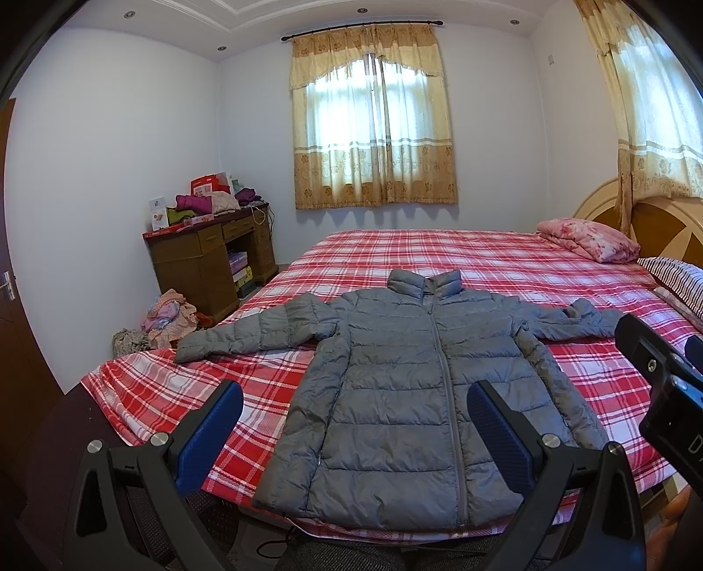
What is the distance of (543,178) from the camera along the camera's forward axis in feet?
5.920

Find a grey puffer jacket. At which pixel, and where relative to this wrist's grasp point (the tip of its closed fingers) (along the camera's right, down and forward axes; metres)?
(409,378), offset (0.087, 0.084, 0.274)

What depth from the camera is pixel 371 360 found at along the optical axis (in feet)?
1.470

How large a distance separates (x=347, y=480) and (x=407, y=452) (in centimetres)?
8.3

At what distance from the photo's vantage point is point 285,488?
244 mm

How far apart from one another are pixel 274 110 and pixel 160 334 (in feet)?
7.111

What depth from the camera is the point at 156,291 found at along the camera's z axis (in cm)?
168.2

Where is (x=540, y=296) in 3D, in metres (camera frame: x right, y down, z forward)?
(0.525, -0.016, 0.626)

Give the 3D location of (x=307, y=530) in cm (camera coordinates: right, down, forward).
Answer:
(-5.3, 26.2, 22.4)

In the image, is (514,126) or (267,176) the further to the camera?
(267,176)

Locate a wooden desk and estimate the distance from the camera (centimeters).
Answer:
[210, 259], 163.6 centimeters

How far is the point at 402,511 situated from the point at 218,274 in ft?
6.109

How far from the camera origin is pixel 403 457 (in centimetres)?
28.8

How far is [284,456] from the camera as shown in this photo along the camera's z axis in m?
0.287

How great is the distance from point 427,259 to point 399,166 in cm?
146.2

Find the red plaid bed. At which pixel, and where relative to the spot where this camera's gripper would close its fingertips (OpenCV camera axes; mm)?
(440,255), offset (338, -219, 878)

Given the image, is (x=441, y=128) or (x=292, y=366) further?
(x=441, y=128)

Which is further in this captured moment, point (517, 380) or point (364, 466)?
point (517, 380)

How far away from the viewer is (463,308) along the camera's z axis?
589mm

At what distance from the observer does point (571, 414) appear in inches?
10.76
